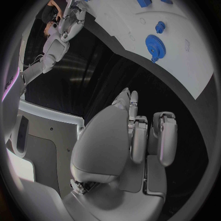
| camera-to-point at <140, 43> distance | 164mm |
| the point at <61, 61> compared to the point at <61, 79>, nearer | The point at <61, 61> |
| deeper of the point at <112, 56> and the point at <74, 110> | The point at <74, 110> |
| measured depth of the point at <106, 50> | 769mm |
| distance camera to the point at <108, 66> | 887mm |
| spatial distance the point at <108, 66> to the point at <112, 56> | 138mm |
